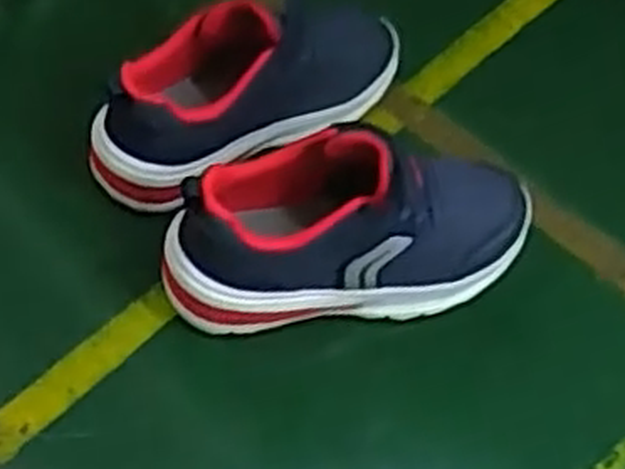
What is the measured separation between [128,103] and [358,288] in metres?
0.166

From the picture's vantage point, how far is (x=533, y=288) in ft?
2.080

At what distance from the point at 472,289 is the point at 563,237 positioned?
7.6 cm

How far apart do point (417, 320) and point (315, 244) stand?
99 millimetres

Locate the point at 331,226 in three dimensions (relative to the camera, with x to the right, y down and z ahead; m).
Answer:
(0.010, -0.005, 0.551)

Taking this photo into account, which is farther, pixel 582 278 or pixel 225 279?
pixel 582 278

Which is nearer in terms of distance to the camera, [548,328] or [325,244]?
[325,244]

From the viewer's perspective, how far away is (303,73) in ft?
2.057

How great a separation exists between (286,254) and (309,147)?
2.45 inches

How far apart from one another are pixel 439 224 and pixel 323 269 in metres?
0.074

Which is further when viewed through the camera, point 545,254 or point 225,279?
point 545,254

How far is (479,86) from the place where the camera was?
739mm

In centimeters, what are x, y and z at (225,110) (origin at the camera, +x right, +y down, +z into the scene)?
(-5.1, -7.3, 60.1)

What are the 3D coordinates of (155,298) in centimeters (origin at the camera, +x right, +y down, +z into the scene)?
(-9.2, 3.7, 59.8)

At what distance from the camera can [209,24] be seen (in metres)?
0.611

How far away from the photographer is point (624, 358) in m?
0.622

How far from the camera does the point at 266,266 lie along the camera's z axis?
22.12 inches

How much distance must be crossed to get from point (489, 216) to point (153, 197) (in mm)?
197

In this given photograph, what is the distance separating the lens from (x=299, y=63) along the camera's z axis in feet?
2.031

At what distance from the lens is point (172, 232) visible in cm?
58.0

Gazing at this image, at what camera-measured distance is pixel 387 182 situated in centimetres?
54.3
